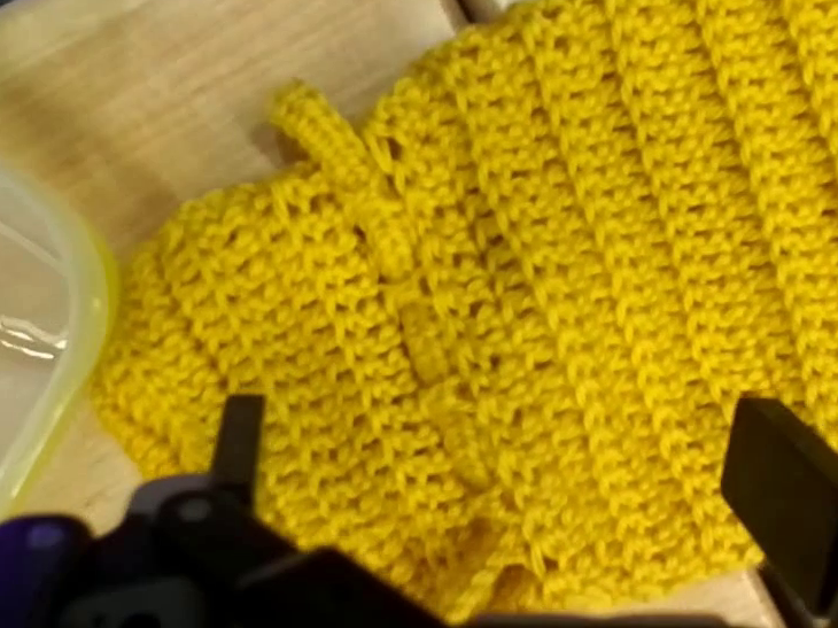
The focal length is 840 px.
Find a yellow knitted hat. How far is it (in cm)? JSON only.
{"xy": [683, 198], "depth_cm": 22.8}
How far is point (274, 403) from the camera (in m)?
0.218
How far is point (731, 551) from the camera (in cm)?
22.8
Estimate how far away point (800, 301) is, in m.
0.225
